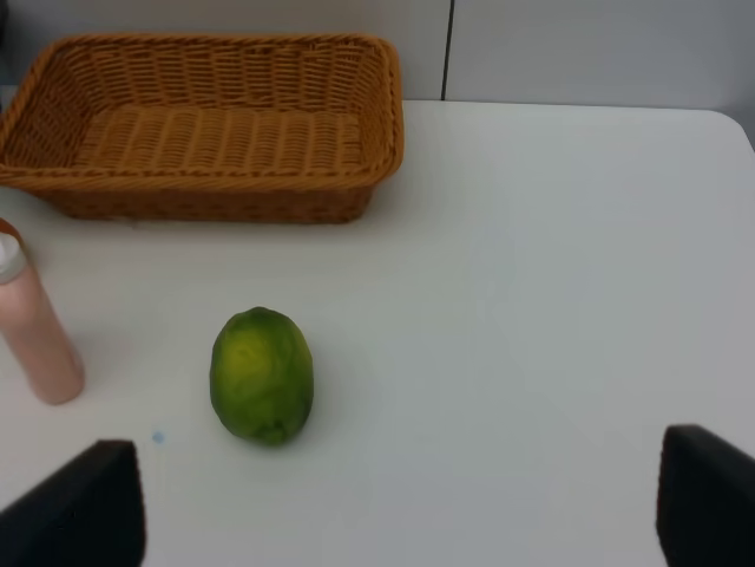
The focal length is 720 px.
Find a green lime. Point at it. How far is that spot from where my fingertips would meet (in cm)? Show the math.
Where the fingertips would meet: pixel (395, 464), depth ≈ 12.0 cm
Green lime: pixel (263, 376), depth ≈ 38.4 cm
Ahead = object depth - fingertip depth = 38.4 - 12.0 = 26.4 cm
Right of the fingertips ≈ -6.5 cm
Down from the fingertips ≈ 1.8 cm
Straight-line distance = √(ahead² + right² + down²) = √(26.4² + (-6.5)² + 1.8²) = 27.2 cm
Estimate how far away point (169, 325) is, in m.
0.48
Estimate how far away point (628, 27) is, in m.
0.61
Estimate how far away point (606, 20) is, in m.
0.60
